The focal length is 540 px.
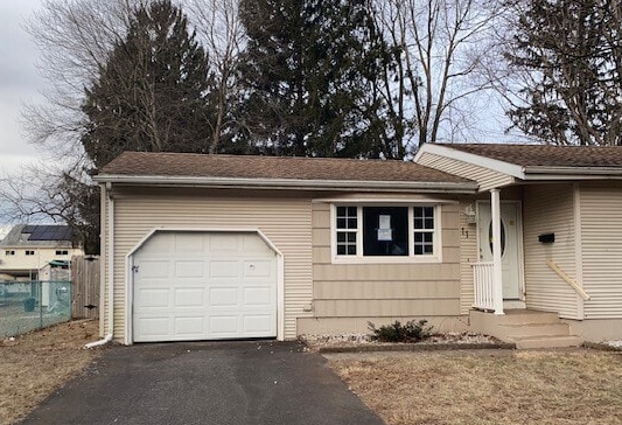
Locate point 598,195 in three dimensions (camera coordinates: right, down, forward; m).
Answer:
(5.01, -0.29, 9.53)

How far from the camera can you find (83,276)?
14.9 metres

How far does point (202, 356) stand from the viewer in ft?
27.4

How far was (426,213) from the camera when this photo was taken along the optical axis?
10392mm

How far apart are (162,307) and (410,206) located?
4.90m

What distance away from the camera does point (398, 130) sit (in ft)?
77.5

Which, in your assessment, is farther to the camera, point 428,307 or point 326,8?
point 326,8

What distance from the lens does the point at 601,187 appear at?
956 centimetres

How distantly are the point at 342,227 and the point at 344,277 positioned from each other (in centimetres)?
94

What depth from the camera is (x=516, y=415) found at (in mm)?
5314

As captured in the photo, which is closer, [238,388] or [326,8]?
[238,388]

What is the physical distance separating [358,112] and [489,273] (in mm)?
14228

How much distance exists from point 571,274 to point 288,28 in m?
17.5

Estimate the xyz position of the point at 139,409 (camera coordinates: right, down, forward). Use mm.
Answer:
(-1822, 2089, 5700)

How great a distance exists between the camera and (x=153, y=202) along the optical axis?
9558 mm

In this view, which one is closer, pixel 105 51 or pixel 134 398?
pixel 134 398

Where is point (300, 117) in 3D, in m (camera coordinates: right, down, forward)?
(-0.44, -3.94, 22.47)

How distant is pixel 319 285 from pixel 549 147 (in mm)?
6344

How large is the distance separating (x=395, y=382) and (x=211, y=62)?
64.2ft

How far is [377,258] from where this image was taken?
10095 mm

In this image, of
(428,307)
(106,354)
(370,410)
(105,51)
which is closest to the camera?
(370,410)

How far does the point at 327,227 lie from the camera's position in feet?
32.8

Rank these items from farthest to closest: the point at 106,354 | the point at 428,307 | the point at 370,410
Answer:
the point at 428,307, the point at 106,354, the point at 370,410
